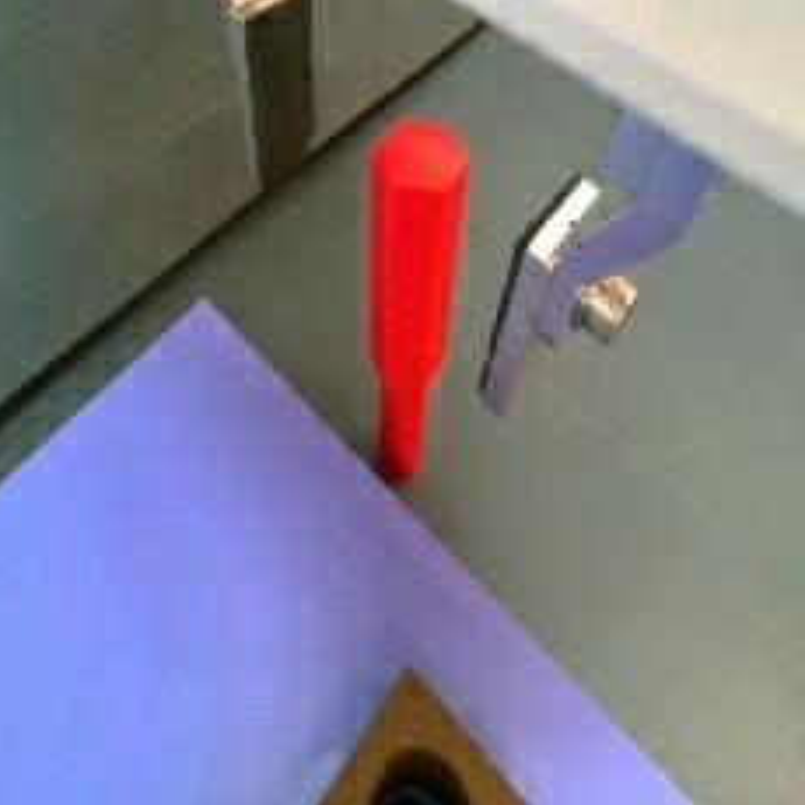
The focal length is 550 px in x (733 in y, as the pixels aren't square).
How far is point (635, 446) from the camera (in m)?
0.205
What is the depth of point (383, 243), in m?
0.133
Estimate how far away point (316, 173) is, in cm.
28.9
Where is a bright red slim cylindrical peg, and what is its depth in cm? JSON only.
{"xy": [421, 169], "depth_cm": 12.4}
